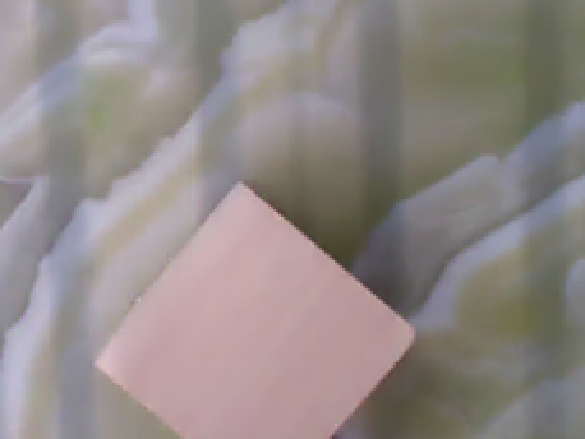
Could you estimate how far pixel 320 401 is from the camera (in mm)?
245

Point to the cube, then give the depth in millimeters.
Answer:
(254, 343), 245 millimeters

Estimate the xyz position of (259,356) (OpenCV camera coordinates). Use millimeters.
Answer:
(-7, 29, 245)

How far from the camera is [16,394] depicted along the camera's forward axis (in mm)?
287

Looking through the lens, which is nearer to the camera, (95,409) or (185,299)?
(185,299)

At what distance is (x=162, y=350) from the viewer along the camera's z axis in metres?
0.24

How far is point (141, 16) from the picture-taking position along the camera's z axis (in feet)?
0.94

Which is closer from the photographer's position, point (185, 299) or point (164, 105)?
point (185, 299)

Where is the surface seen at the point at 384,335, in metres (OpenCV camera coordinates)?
(0.019, 0.024, 0.245)

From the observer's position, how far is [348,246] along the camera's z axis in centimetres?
29.2

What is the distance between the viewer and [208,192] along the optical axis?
0.29 meters

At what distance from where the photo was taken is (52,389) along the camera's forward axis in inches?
11.32

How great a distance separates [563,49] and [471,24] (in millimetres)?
23

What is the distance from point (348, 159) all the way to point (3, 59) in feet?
0.29

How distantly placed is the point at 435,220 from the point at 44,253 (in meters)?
0.10

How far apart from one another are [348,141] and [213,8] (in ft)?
0.15

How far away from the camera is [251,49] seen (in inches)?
11.32
